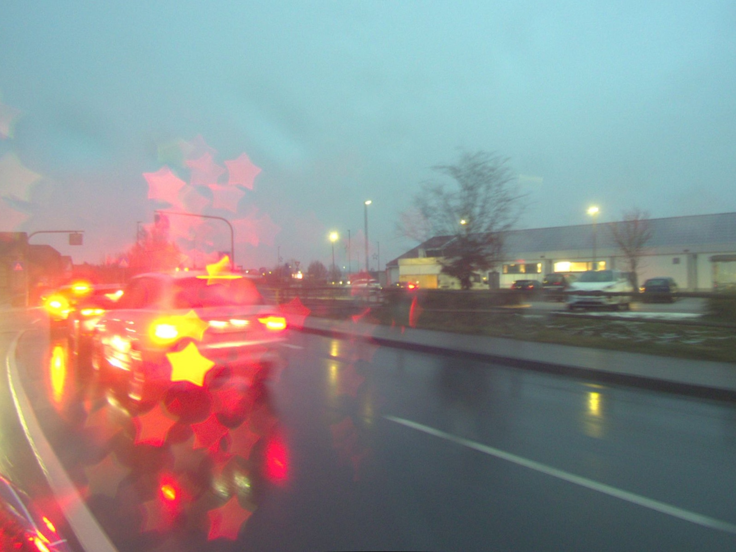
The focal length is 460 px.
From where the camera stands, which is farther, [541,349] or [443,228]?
[443,228]

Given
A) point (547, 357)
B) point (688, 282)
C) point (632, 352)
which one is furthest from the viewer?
point (688, 282)

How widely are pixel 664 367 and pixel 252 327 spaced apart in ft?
23.1

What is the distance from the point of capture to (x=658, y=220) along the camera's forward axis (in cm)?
2918

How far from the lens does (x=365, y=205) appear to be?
94.3 ft

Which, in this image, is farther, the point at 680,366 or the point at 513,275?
the point at 513,275

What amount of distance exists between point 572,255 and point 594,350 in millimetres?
38479

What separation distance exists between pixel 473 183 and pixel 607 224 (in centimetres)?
1570

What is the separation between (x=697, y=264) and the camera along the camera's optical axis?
37701 mm

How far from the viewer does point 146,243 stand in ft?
120

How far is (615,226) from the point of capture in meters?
31.0

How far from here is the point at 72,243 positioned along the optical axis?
36171mm

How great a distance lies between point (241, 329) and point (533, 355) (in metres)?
5.66

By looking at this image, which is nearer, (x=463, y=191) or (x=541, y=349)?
(x=541, y=349)

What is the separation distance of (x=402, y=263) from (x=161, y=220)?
32.3 meters

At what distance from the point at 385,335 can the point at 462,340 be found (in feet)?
7.49

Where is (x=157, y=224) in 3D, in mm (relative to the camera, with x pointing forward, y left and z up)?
(29734, 13362, 3195)

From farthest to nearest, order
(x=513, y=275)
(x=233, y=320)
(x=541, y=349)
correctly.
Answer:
(x=513, y=275)
(x=541, y=349)
(x=233, y=320)

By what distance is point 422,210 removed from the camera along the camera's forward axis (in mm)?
20947

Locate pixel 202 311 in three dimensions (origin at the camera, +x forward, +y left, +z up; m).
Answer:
(5.50, 1.95, -0.41)

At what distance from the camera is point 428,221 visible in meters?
21.2

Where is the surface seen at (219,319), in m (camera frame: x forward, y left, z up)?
(5.61, 1.78, -0.51)

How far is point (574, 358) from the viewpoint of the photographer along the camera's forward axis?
8.30 meters
